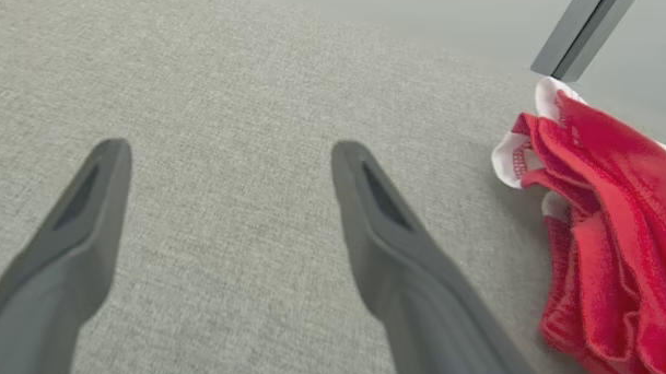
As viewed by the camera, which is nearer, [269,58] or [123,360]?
[123,360]

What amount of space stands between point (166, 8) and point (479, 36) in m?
0.487

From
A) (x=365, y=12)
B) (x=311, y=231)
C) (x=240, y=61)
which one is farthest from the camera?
(x=365, y=12)

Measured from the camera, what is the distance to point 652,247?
0.680ft

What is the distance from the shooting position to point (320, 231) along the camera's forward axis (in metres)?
0.230

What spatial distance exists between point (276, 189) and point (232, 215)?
0.087 ft

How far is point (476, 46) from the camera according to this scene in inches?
28.60

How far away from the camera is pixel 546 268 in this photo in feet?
0.833

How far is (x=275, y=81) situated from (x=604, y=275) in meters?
0.181

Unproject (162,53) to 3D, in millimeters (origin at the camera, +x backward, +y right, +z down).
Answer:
(-294, -98, -77)

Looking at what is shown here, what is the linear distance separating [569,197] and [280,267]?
0.401 ft

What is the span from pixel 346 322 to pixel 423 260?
0.427ft

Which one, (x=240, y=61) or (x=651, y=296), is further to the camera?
(x=240, y=61)

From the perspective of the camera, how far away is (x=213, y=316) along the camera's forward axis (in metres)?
0.190

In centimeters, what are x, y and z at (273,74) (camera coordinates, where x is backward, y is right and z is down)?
(-30.7, -3.4, -6.5)

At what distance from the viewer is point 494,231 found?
0.260m

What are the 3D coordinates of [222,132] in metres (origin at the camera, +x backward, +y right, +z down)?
(-0.256, -0.053, -0.026)

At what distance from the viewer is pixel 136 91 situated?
26.1cm

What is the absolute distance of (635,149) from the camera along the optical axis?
228 mm

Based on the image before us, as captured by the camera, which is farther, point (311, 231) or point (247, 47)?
point (247, 47)

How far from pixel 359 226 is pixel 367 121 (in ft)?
0.697

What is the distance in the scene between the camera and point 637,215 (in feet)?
0.705

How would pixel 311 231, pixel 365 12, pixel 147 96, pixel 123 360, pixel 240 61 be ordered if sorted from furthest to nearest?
pixel 365 12, pixel 240 61, pixel 147 96, pixel 311 231, pixel 123 360
